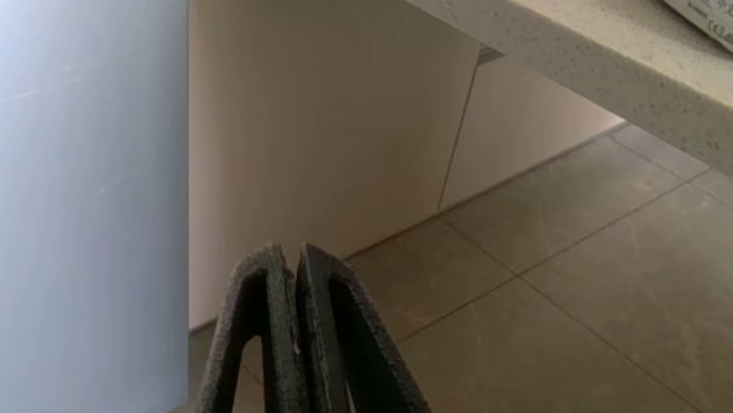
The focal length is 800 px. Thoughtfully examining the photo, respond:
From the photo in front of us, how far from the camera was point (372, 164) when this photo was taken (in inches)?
55.12

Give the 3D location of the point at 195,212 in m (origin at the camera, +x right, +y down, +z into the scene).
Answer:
(-0.252, 0.007, 1.153)

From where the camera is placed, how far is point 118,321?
1.03 metres

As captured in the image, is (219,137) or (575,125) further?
(575,125)

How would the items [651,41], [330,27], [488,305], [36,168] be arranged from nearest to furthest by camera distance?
[651,41] → [36,168] → [330,27] → [488,305]

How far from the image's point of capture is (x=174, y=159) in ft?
3.13

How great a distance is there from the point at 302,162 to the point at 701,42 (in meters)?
0.74

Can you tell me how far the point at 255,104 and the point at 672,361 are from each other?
0.92m

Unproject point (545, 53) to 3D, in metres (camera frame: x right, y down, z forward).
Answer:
(0.120, -0.105, 0.604)

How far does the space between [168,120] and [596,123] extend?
1235 mm

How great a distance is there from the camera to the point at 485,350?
4.893ft

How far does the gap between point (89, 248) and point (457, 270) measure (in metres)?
0.89

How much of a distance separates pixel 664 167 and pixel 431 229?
635mm

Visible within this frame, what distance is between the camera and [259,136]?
3.816ft

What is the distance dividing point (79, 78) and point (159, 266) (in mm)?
314

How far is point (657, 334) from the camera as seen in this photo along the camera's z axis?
1588 mm

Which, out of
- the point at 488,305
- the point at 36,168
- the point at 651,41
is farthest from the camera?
the point at 488,305

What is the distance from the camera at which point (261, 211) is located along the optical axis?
1256mm

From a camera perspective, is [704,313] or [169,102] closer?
[169,102]

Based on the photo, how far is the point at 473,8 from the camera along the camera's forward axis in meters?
0.64

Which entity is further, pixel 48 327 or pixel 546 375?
pixel 546 375

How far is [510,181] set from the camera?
191.0cm

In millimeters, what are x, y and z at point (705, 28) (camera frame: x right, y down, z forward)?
(219, -115, 592)
